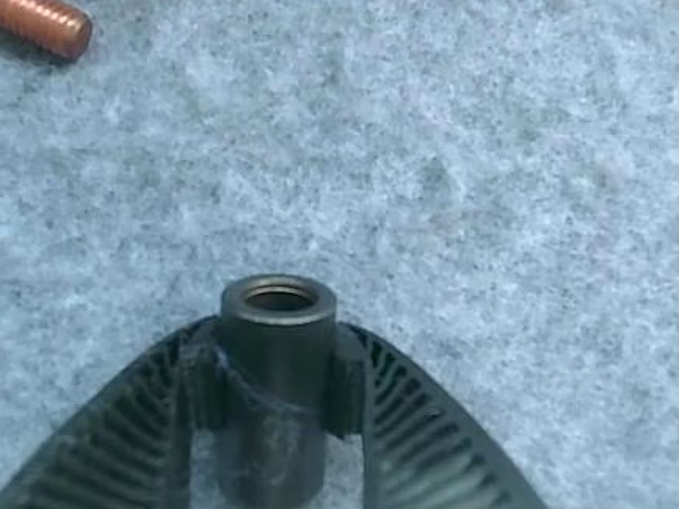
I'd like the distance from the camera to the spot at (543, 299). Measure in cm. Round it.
It's about 13 centimeters away.
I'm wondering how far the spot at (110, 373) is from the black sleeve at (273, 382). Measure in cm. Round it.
Best guess: 4 centimeters.
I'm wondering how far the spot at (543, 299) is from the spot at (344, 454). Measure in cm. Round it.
5 centimeters or so.
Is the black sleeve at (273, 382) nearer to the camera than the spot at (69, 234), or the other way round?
That would be the black sleeve at (273, 382).
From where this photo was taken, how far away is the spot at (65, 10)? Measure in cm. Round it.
Roughly 13 centimeters from the viewpoint.
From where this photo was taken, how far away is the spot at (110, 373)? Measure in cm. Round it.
13 centimeters or so.
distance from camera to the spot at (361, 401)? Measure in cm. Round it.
The depth is 11 centimeters.
